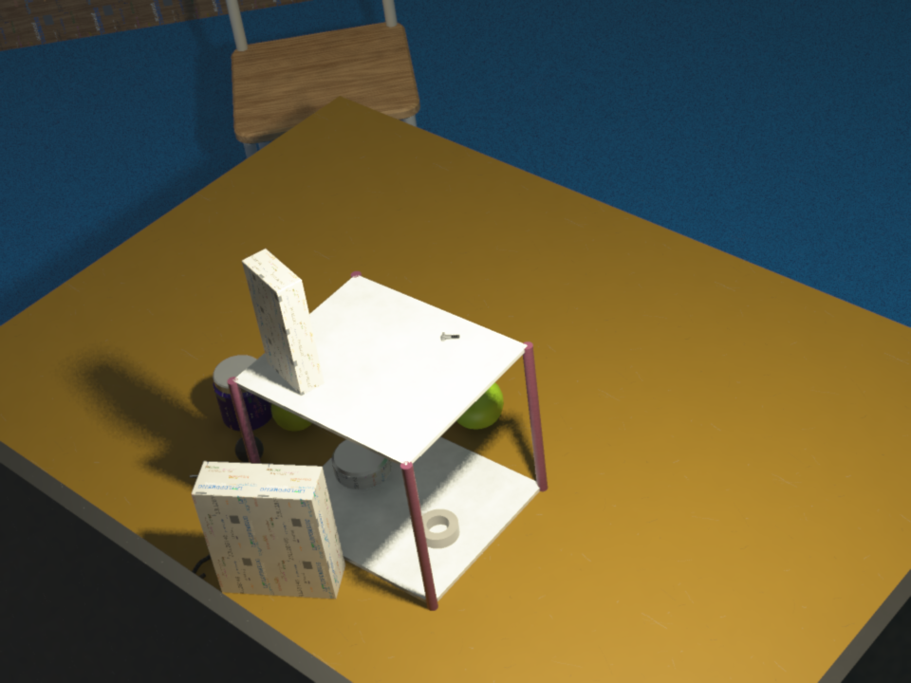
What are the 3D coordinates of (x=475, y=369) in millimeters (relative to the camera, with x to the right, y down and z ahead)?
(27, 37, 2109)

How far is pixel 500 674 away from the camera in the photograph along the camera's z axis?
207.3cm

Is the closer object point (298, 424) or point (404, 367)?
point (404, 367)

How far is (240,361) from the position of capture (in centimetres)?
244.9

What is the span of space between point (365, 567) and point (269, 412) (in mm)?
354

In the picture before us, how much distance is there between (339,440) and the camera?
95.74 inches

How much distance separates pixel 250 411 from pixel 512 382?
404mm

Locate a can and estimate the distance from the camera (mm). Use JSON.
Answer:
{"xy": [359, 467], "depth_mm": 2325}

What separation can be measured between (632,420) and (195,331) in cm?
75.6

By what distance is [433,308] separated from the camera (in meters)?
2.21

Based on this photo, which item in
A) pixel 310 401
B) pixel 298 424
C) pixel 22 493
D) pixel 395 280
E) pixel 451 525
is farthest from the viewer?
pixel 395 280

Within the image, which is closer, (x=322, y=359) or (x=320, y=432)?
(x=322, y=359)

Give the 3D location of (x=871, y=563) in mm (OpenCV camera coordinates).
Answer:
(553, 296, 2142)

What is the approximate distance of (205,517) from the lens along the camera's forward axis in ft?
6.98

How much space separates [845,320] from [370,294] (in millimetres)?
771

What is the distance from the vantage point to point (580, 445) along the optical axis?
2.37m

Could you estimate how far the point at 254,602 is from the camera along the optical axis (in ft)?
7.25

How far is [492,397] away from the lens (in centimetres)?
237.5
